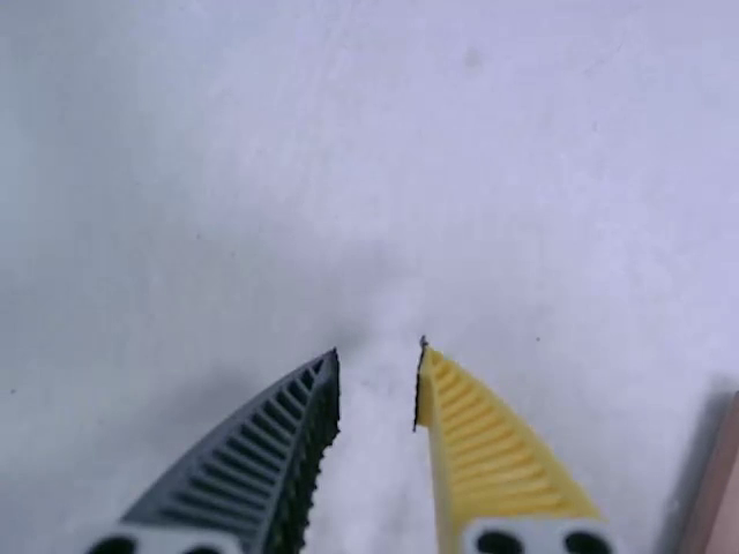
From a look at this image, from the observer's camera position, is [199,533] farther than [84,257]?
No

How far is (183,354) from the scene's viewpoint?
0.480ft

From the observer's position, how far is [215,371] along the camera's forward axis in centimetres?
14.6

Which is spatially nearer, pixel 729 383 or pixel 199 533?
pixel 199 533

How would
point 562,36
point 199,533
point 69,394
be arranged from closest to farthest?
point 199,533 < point 69,394 < point 562,36

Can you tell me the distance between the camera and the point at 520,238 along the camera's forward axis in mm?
158

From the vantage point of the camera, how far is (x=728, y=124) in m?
0.168

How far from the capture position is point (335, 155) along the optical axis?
15.8 cm

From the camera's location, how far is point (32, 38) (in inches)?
6.15

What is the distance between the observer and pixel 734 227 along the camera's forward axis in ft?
0.535

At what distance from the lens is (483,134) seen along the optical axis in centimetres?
16.2

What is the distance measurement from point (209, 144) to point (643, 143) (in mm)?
134

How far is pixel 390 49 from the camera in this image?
16.4 cm

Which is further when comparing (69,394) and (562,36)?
(562,36)

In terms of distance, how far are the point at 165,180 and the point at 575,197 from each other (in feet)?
0.404

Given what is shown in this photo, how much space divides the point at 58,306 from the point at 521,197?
0.138 m

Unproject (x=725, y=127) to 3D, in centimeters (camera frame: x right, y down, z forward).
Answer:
(11.4, -4.9, 16.8)

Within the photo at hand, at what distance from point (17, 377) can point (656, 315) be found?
18.3cm

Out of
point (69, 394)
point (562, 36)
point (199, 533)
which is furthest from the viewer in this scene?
point (562, 36)

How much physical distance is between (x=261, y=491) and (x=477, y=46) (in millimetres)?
144

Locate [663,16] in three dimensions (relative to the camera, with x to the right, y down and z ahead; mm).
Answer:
(97, -87, 172)

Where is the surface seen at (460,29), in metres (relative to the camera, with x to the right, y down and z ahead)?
(0.029, -0.080, 0.166)

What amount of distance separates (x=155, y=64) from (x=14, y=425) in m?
0.110
